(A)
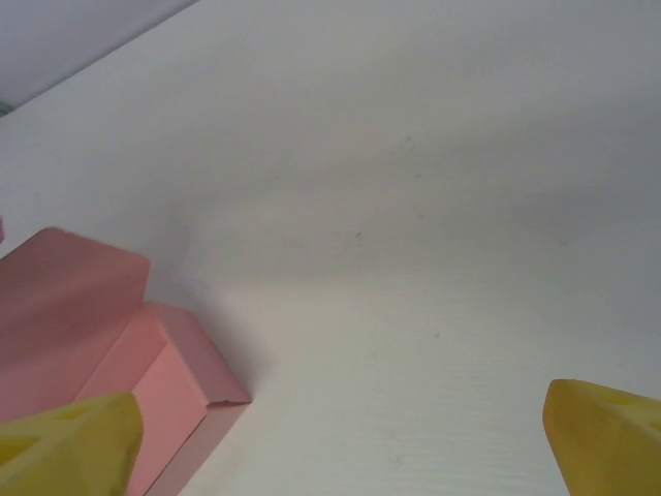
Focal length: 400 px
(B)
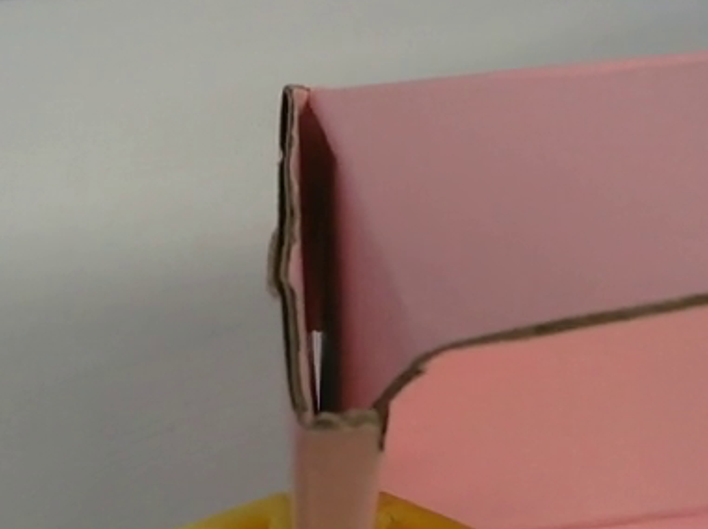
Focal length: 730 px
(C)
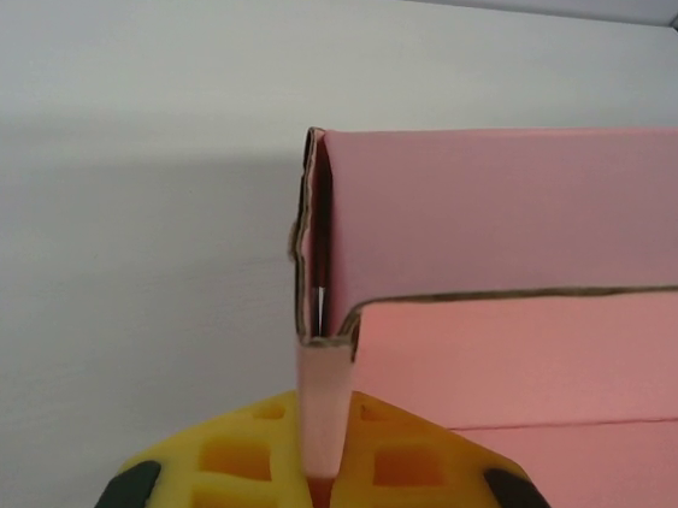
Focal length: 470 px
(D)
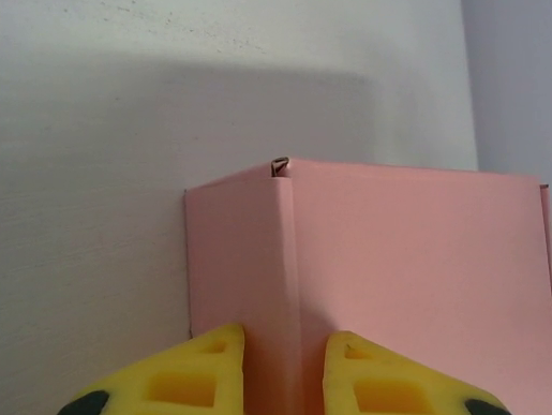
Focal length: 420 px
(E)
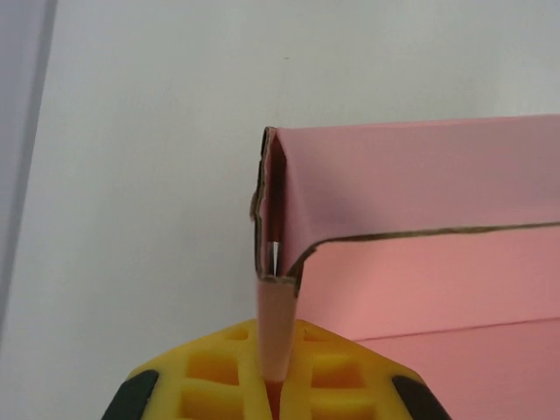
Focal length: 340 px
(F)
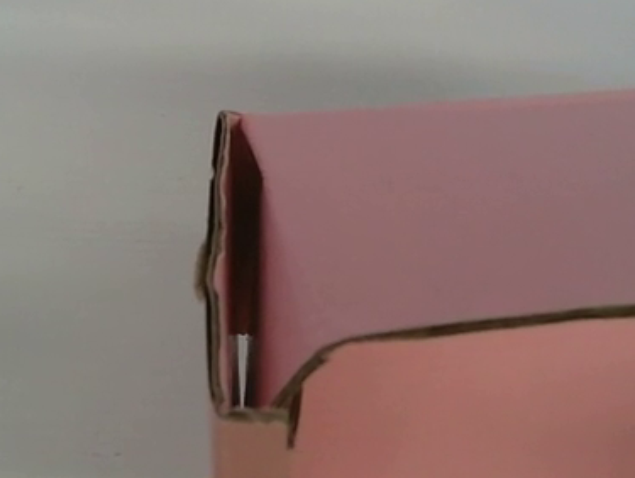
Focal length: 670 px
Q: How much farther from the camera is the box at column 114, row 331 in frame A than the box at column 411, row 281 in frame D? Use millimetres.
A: 188
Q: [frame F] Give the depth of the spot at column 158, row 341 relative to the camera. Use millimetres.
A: 220
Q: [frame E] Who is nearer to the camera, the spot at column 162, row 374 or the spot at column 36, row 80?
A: spot at column 162, row 374
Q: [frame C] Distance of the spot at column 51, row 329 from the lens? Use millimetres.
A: 212
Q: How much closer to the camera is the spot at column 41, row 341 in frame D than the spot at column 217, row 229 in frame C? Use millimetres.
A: 183
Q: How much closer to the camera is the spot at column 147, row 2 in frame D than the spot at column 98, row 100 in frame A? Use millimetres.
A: 402
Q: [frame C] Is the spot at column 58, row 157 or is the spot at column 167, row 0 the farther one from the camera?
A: spot at column 167, row 0
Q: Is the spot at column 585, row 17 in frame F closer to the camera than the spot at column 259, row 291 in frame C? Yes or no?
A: No.
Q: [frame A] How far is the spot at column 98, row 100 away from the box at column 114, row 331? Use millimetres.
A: 361
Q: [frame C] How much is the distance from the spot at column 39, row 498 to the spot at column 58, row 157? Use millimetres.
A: 174
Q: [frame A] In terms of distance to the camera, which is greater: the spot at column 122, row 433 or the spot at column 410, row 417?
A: spot at column 410, row 417
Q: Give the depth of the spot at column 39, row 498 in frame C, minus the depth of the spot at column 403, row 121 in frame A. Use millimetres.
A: -93
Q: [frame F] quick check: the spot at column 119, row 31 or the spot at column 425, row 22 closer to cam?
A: spot at column 119, row 31
